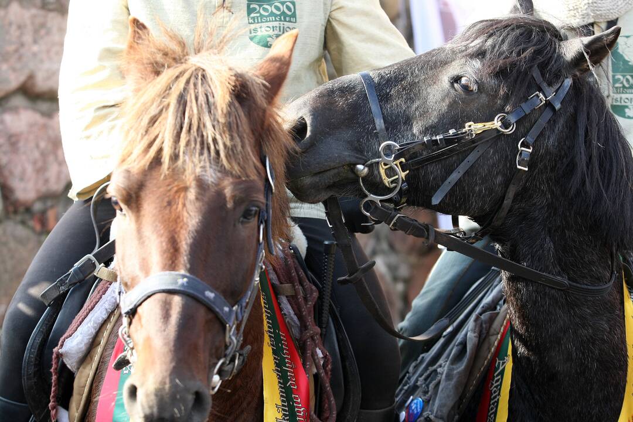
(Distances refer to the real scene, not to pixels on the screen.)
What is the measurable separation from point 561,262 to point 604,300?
0.75ft

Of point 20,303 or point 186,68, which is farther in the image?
point 20,303

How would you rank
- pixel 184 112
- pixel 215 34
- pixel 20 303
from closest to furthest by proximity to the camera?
pixel 184 112 < pixel 215 34 < pixel 20 303

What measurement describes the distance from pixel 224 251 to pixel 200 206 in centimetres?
14

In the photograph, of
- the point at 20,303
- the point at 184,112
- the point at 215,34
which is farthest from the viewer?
the point at 20,303

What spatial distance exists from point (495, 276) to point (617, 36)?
2339 mm

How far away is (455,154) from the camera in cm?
420

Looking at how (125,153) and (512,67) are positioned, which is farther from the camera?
(512,67)

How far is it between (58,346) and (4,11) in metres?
4.99

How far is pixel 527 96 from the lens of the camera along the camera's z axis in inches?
167

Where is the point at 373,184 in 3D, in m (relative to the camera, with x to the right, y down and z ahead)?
(0.18, -0.08, 4.23)

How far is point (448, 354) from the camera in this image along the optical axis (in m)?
5.89

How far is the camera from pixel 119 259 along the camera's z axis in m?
3.27

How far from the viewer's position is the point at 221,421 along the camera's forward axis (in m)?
3.77

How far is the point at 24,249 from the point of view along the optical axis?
9.18 metres

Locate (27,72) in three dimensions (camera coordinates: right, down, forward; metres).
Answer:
(-1.95, -0.93, 9.04)

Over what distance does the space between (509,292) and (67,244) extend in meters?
1.59

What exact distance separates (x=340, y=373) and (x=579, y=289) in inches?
37.6

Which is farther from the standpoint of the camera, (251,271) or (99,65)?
(99,65)

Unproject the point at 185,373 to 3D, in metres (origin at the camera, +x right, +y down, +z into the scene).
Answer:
(-0.28, 0.35, 2.89)

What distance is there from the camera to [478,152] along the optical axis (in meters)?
4.19

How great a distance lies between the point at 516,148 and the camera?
4.21 metres

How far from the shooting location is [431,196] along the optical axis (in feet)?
14.1
